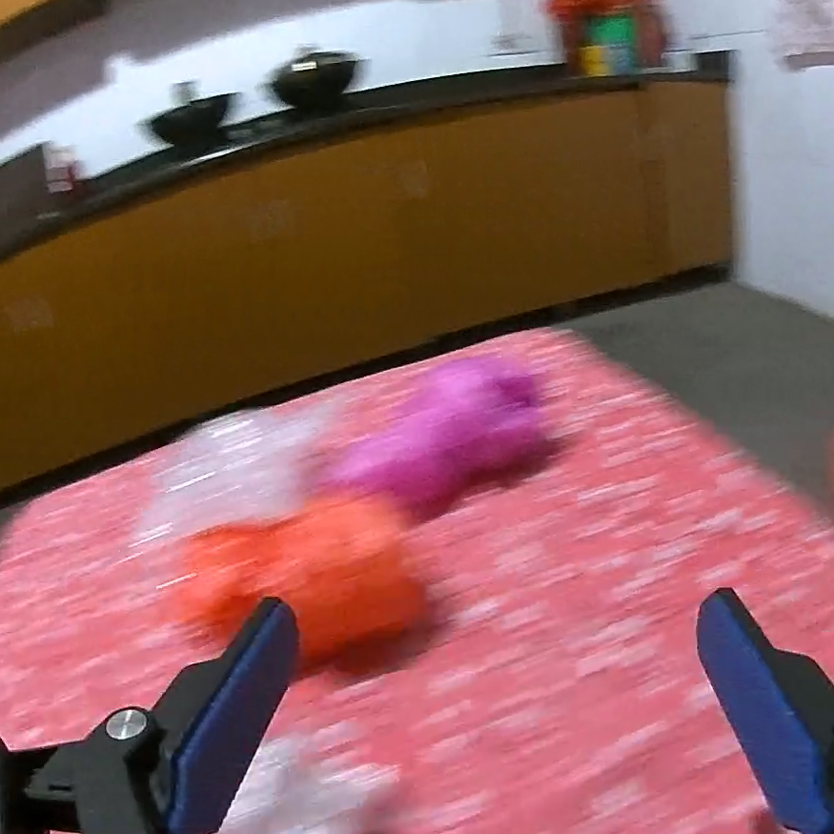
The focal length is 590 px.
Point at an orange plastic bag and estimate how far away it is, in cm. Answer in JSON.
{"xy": [318, 567], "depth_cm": 23.0}
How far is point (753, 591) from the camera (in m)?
0.249
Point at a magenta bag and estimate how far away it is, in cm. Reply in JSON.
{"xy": [456, 435], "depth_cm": 33.6}
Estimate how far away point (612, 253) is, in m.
1.809
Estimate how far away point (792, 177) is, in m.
1.577
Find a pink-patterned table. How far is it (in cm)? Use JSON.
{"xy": [596, 511], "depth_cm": 31.8}
